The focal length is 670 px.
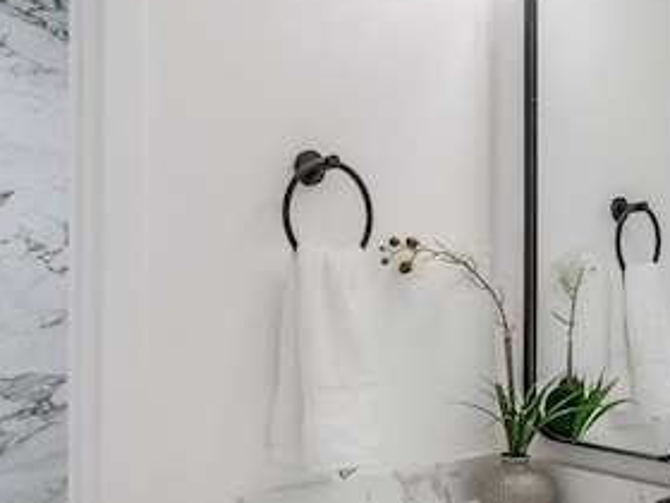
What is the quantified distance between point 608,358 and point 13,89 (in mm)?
2101

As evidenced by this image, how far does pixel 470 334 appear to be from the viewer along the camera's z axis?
1315mm

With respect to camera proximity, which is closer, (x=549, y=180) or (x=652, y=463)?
(x=652, y=463)

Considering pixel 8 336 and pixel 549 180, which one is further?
pixel 8 336

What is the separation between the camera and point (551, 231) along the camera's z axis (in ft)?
4.30

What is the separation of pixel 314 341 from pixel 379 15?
60 cm

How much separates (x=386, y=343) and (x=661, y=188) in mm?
532

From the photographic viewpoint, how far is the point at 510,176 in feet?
4.52

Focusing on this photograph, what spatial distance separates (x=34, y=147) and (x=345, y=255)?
67.7 inches

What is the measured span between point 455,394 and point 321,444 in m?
0.40

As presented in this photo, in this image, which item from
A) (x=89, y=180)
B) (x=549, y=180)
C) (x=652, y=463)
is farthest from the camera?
(x=549, y=180)

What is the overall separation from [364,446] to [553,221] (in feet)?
1.95

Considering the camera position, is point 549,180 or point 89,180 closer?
point 89,180

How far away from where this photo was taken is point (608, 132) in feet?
4.09

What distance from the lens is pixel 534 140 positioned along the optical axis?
4.41ft

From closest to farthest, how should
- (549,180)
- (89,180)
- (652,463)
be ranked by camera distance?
(89,180) < (652,463) < (549,180)

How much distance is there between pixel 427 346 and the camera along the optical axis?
1.25 metres

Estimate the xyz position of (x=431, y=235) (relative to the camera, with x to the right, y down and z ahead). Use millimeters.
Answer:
(180, -23, 1273)

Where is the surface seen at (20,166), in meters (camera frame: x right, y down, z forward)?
(-1.08, -0.28, 2.34)

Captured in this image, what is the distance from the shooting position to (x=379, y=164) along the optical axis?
121 centimetres

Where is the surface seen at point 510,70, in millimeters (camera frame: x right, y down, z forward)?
(347, -350, 1388)

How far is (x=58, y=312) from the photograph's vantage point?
2.37 metres

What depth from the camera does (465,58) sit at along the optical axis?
1361 millimetres
